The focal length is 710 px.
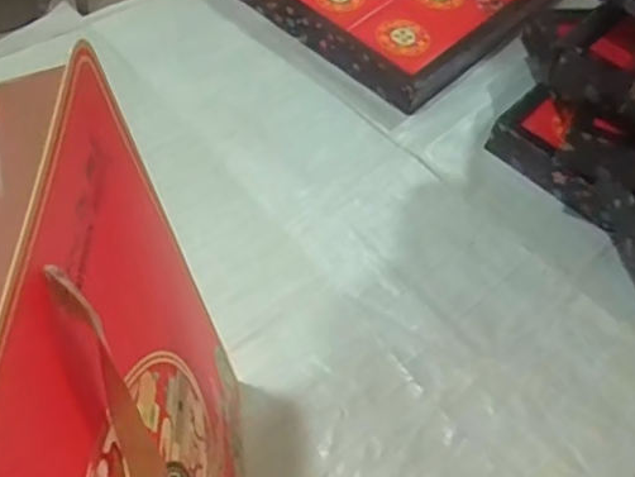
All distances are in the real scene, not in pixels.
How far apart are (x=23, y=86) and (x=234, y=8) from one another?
0.723m

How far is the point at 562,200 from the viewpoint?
0.896m

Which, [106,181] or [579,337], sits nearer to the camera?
[106,181]

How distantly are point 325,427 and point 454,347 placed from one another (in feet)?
0.571

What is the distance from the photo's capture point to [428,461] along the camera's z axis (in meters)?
0.720

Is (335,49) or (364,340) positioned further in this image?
(335,49)

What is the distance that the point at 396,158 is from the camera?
3.014 feet

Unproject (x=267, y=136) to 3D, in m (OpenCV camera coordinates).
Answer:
(-0.065, -0.134, 0.915)

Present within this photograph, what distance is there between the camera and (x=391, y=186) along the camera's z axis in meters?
0.892

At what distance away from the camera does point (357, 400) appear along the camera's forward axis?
2.429 ft

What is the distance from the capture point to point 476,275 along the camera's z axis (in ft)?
2.802

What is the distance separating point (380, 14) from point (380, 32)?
0.059m

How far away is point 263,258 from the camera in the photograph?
831mm

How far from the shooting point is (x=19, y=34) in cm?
103.1

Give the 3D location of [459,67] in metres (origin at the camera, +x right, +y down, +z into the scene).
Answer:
(0.202, -0.242, 0.995)

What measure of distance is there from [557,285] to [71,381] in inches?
24.69

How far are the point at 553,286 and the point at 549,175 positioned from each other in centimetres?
15.7

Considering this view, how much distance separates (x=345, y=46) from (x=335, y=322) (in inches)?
15.85

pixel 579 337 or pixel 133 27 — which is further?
pixel 133 27

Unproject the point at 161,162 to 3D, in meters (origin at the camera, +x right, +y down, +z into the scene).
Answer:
(-0.207, -0.101, 0.926)

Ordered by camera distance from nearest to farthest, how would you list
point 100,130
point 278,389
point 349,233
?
point 100,130, point 278,389, point 349,233

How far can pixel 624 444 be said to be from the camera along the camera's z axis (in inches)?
29.69

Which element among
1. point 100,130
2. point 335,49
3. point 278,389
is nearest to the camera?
point 100,130
